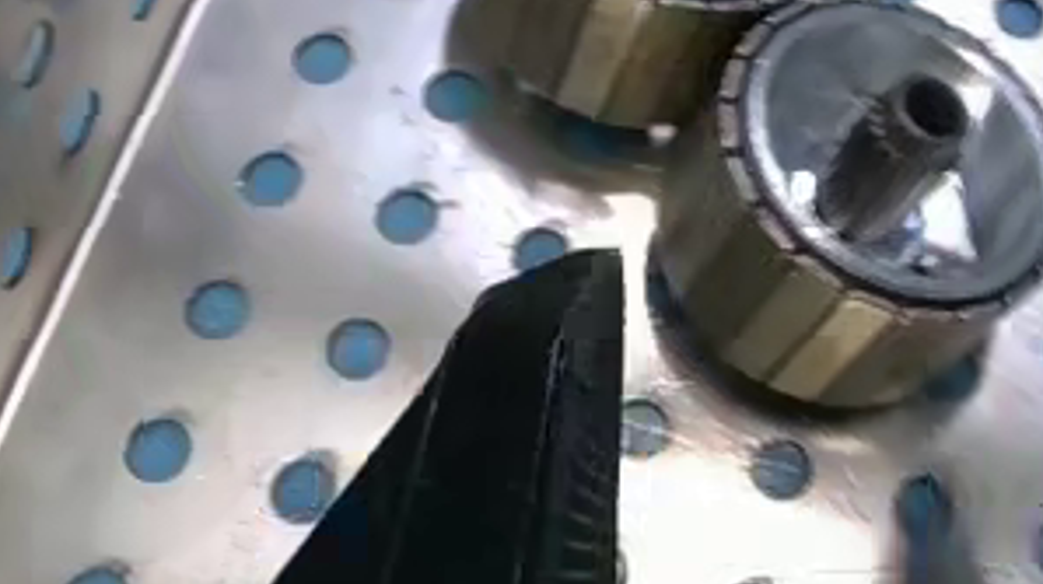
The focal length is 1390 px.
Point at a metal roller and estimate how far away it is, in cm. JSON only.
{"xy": [862, 204], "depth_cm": 11.4}
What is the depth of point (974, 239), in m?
0.116
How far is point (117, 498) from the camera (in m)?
0.119
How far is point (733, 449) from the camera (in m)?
0.128
